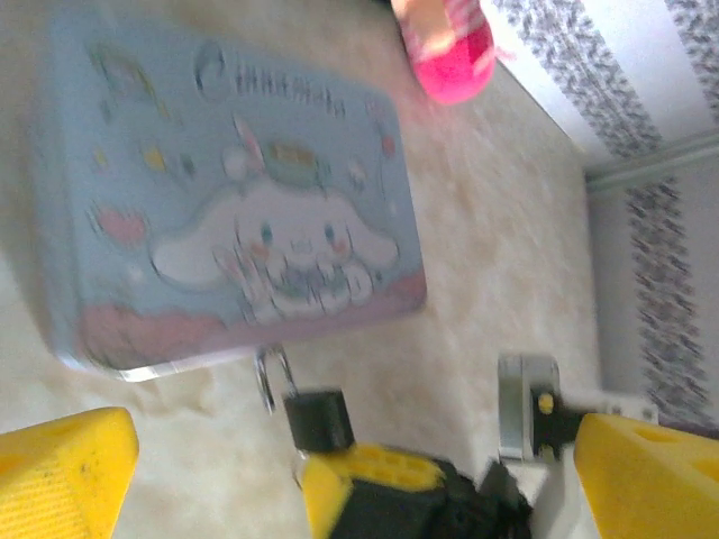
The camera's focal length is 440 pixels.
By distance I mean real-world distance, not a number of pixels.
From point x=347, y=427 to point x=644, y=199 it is 714 mm.
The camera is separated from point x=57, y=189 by 137 mm.
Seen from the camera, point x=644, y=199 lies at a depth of 707 mm.
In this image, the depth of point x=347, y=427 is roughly 210 mm.
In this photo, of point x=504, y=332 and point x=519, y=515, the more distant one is point x=504, y=332.
